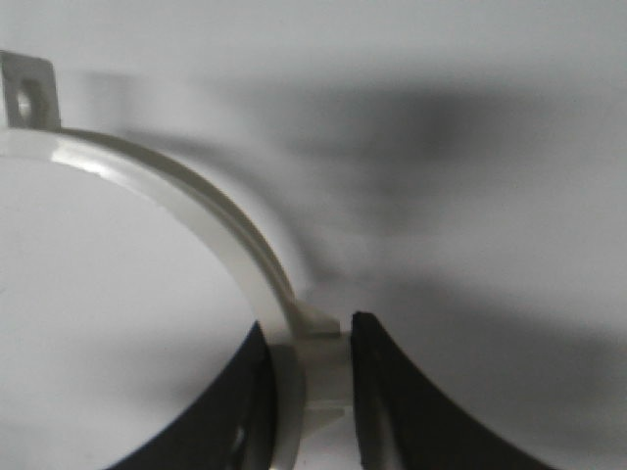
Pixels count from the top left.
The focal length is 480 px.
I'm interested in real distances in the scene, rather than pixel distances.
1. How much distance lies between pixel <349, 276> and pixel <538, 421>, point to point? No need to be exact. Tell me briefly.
Approximately 76 mm.
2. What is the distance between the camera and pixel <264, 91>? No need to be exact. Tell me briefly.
Pixel <264, 91> sits about 139 mm away.
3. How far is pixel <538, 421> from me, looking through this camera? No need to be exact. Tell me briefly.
That's 153 mm.
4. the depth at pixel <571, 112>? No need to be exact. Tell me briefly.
About 140 mm.
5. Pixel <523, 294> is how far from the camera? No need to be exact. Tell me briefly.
I'd say 147 mm.
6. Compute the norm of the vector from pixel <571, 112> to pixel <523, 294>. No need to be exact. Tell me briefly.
My estimate is 55 mm.
